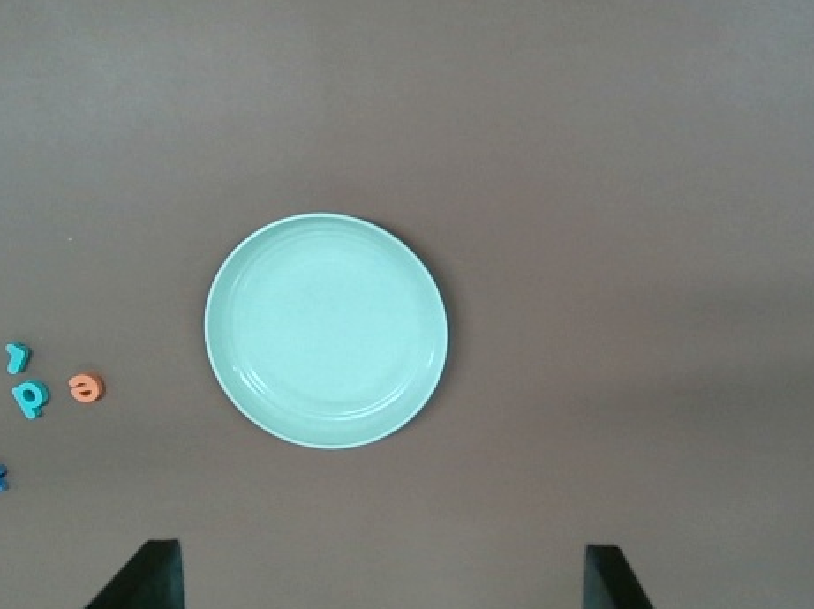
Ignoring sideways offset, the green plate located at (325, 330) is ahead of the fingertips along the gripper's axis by 41.7 cm.
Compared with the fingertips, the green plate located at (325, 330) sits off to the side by 7.8 cm to the left.
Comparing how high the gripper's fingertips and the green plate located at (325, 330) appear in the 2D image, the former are lower.
